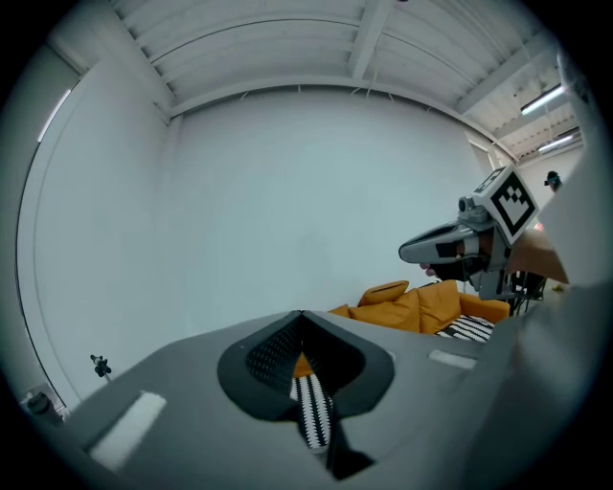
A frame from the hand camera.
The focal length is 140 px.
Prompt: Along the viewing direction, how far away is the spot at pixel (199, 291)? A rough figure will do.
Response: Depth: 32 inches.

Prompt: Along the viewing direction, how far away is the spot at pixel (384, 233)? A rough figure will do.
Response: Depth: 35 inches.

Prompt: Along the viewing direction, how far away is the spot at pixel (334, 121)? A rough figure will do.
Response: Depth: 28 inches.

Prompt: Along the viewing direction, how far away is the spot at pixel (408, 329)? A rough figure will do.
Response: Depth: 30 inches.

